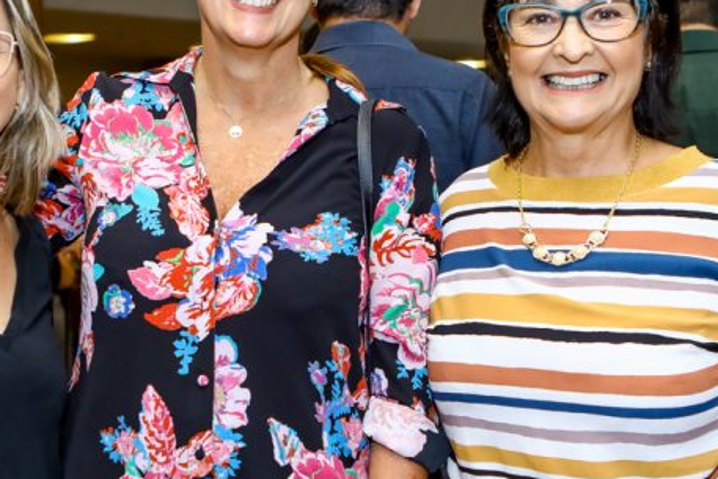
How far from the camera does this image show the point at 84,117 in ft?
5.57

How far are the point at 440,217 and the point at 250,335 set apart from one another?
1.16 feet

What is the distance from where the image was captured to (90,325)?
1556mm

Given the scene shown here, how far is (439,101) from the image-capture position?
2527 millimetres

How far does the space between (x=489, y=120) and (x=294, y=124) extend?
33 centimetres

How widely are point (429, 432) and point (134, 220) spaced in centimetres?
48

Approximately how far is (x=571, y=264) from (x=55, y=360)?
70 centimetres

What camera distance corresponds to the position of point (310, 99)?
5.54ft

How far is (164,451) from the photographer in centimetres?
150

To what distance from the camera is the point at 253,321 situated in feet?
4.95

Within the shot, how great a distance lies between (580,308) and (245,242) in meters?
0.43

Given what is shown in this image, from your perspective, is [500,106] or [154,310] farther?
[500,106]

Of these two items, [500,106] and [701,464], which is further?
[500,106]

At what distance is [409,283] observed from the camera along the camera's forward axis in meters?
1.59

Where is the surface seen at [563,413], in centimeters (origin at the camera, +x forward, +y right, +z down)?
(150, 26, 22)

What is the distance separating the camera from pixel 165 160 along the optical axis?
1.60 meters

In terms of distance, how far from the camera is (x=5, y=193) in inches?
66.2

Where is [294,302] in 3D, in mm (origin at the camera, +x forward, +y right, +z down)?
(1515, -83, 81)

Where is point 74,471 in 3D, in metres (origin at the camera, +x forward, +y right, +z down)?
(1.53, -0.38, 0.31)

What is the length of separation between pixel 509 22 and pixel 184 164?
48 cm
